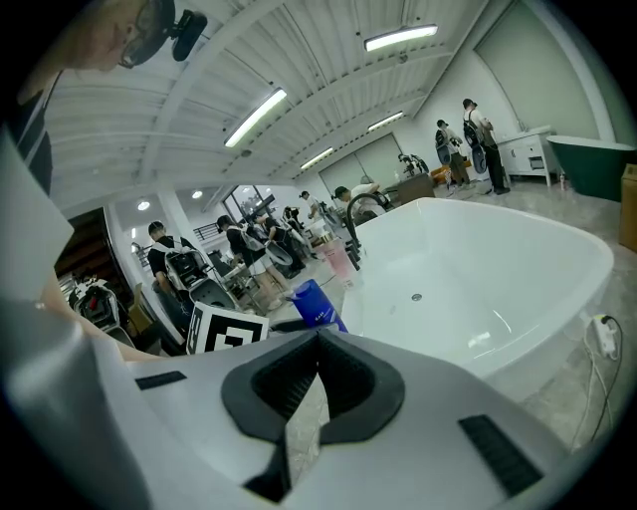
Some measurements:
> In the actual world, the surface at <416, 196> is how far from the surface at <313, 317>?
Around 205.4 cm
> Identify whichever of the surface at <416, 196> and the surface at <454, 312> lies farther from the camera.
The surface at <416, 196>
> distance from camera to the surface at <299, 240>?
Around 328.8 cm
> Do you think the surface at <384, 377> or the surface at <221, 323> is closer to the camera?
The surface at <384, 377>
